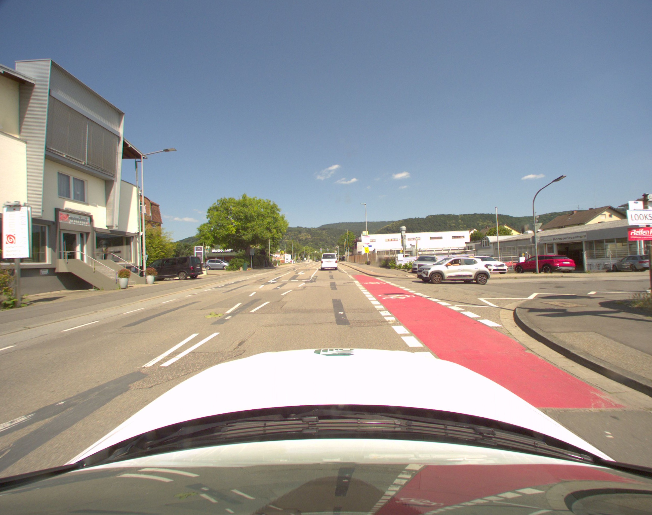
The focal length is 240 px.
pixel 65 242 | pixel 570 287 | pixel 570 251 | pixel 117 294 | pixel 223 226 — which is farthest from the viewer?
pixel 570 251

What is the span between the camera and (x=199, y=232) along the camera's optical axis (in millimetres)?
37121

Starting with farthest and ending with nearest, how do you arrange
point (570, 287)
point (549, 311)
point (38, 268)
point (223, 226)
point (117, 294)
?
1. point (223, 226)
2. point (38, 268)
3. point (117, 294)
4. point (570, 287)
5. point (549, 311)

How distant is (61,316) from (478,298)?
13.8 meters

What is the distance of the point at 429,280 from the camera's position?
14.3m

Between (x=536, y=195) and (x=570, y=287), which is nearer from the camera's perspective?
(x=570, y=287)

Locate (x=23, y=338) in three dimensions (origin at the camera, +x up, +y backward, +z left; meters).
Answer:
(-1.90, -5.67, 7.13)

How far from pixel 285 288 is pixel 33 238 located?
1024cm

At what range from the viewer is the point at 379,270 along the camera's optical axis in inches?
866

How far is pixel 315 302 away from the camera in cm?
819

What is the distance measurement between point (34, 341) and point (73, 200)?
15945mm

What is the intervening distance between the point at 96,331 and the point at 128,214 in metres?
19.2

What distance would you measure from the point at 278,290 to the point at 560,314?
9756 millimetres

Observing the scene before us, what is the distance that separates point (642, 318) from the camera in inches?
176

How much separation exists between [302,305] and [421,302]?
3.72 m

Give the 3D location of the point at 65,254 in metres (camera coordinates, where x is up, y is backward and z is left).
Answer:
(0.13, -15.47, 16.80)

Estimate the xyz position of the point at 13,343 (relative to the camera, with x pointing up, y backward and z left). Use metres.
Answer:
(-1.93, -5.48, 7.11)

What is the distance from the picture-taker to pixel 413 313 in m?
6.15

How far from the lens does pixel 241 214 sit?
3343cm

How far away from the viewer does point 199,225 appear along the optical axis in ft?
125

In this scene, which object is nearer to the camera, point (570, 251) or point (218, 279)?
point (218, 279)

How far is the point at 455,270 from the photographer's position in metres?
13.0

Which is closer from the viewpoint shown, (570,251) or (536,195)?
(536,195)
